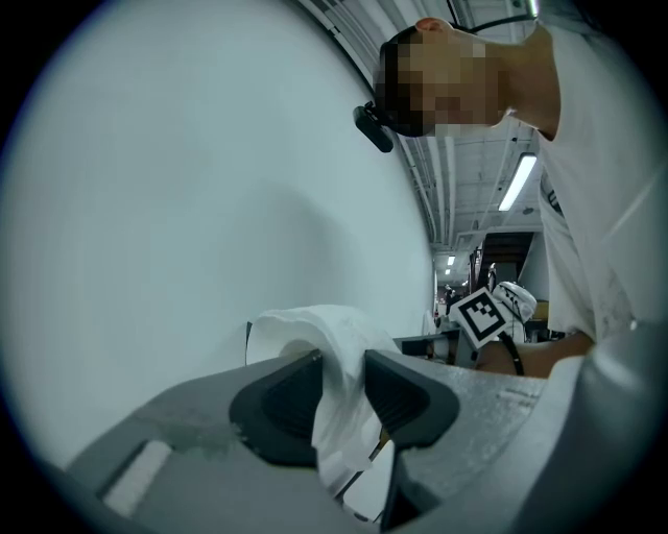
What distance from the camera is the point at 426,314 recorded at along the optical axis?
229.0 centimetres

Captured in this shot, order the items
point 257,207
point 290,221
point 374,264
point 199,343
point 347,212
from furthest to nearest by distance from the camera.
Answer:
point 374,264 → point 347,212 → point 290,221 → point 257,207 → point 199,343

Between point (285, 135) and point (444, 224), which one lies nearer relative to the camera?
point (285, 135)

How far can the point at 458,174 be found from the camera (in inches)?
66.31

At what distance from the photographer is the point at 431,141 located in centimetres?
112.6

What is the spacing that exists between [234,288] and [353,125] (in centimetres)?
80.7

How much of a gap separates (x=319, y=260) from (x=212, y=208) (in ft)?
0.841

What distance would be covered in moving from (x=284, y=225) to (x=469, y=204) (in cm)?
323.8

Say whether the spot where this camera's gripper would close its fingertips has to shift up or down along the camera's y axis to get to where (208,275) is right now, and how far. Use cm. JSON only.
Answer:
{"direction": "up", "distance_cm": 4.2}

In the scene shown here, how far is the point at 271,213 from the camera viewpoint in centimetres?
27.9

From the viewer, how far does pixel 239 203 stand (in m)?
0.226

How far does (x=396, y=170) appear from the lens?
3.738ft

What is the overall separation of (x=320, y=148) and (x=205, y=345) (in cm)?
53.3

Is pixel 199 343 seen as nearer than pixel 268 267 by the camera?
Yes

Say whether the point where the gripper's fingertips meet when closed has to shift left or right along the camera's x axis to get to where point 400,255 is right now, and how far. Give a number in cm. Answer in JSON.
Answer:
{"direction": "right", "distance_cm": 42.7}

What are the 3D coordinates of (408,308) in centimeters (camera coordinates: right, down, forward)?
(62.7, 35.1, 128.7)

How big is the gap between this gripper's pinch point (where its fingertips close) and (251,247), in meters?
0.224

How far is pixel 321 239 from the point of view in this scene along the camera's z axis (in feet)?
1.309

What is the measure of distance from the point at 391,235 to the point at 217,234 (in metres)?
0.872

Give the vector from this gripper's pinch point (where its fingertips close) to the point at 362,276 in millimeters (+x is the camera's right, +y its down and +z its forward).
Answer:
(88, -21, 472)

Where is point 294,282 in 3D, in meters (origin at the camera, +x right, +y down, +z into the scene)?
(-0.089, 0.029, 0.325)

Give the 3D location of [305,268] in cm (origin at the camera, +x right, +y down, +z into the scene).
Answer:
(-7.2, 0.1, 35.1)

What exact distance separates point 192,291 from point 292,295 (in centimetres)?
18.5

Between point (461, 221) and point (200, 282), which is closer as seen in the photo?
point (200, 282)

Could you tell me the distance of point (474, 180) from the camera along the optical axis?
1.681 m

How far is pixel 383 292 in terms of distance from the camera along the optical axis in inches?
30.12

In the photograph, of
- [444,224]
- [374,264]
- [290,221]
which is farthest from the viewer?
[444,224]
